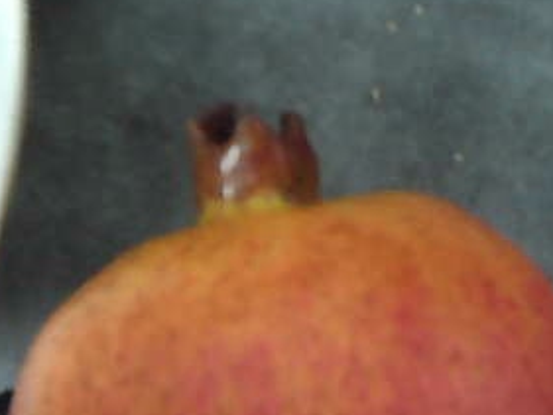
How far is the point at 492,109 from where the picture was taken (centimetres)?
Somewhere near 14.0 centimetres.

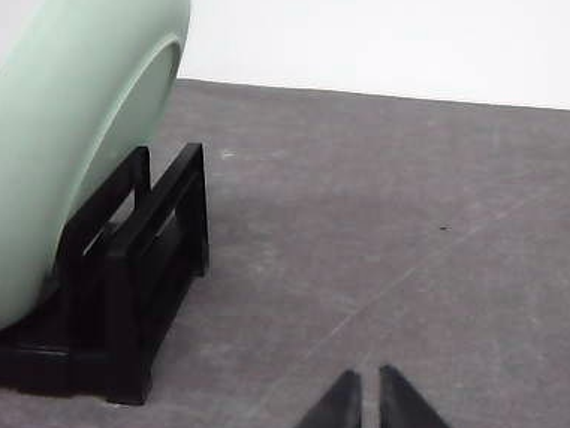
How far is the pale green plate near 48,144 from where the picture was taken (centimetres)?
Somewhere near 23.6 centimetres.

